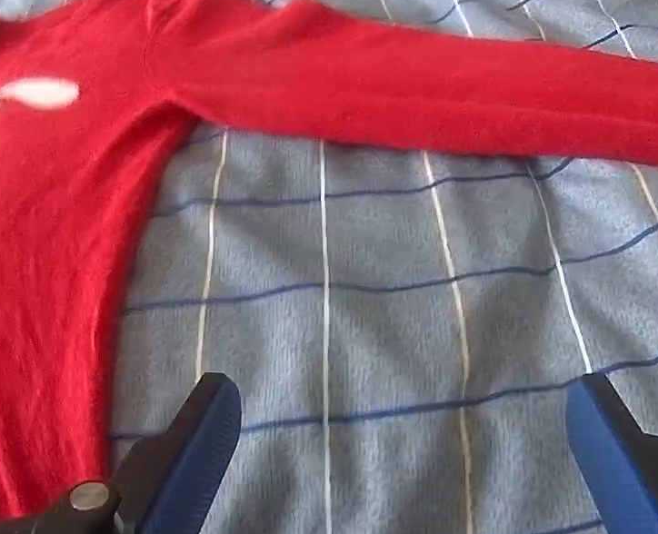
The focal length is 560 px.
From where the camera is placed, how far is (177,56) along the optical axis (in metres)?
0.33

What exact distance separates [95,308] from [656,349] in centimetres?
21.7

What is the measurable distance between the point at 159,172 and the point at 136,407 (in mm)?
115

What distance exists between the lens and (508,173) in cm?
24.4

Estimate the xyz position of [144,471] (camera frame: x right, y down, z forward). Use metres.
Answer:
(-0.031, 0.033, 0.084)

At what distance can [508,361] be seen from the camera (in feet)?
0.63

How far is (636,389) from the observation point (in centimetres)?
17.2

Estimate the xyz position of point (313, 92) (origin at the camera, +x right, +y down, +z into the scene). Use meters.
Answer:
(-0.009, -0.087, 0.270)

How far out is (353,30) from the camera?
324 millimetres

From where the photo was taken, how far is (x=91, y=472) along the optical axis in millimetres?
185

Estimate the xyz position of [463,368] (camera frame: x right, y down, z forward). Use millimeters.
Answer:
(47, 36, 191)

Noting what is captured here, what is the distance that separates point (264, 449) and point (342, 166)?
13.3 cm

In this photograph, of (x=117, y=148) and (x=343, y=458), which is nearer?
(x=343, y=458)

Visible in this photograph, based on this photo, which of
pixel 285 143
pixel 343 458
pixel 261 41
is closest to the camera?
pixel 343 458

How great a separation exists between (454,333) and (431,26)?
0.22 m

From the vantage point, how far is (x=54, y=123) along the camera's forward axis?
30.0 centimetres

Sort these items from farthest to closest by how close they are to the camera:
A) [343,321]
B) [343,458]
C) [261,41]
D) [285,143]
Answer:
1. [261,41]
2. [285,143]
3. [343,321]
4. [343,458]

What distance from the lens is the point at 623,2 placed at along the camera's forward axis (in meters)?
0.29

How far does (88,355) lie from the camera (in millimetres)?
204

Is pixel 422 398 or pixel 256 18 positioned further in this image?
pixel 256 18

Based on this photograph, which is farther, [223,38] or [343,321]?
[223,38]

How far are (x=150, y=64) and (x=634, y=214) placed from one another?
11.44 inches

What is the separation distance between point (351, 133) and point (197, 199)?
0.256 ft
